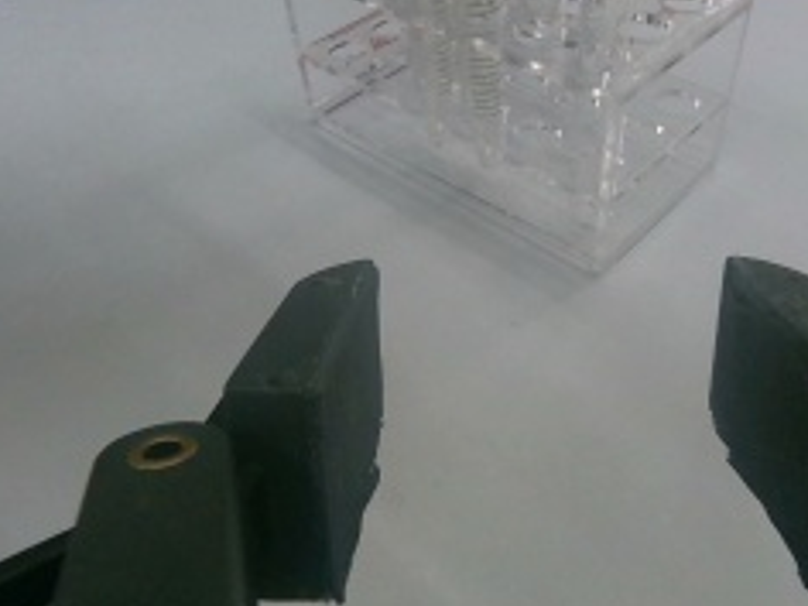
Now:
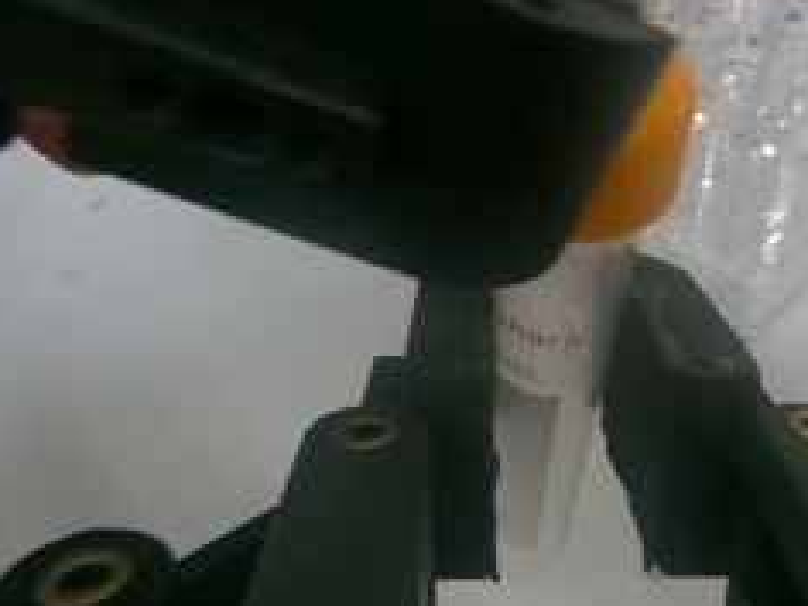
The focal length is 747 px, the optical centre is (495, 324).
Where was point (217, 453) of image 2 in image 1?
[95, 404]
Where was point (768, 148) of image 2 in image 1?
[596, 92]
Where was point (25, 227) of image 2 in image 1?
out of view
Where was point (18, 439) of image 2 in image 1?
out of view
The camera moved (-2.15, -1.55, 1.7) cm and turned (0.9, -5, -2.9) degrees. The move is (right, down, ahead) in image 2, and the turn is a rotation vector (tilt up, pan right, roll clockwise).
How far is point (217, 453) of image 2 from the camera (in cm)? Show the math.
In image 1: (95, 404)
Lens distortion: small
With the camera's turn undone = (95, 404) rotated by (-0.9, 5, 2.9) degrees = (171, 394)
Disparity in y = 394 - 453 = -59 px
Pixels from centre = 394 - 324 = 70 px
Depth = (focal length * move down - pixels from centre * move ahead) / disparity = (747 * (-1.55) - 70 * 1.7) / (-59) = (-1157.85 - 119) / (-59) = -1276.85 / (-59) = 21.6 cm
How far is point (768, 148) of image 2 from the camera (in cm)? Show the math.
In image 1: (596, 92)
Lens distortion: small
With the camera's turn undone = (596, 92) rotated by (-0.9, 5, 2.9) degrees = (674, 108)
Disparity in x = 674 - 768 = -94 px
Pixels from centre = 674 - 495 = 179 px
Depth = (focal length * move right - pixels from centre * move ahead) / disparity = (747 * (-2.15) - 179 * 1.7) / (-94) = (-1606.05 - 304.3) / (-94) = -1910.35 / (-94) = 20.3 cm
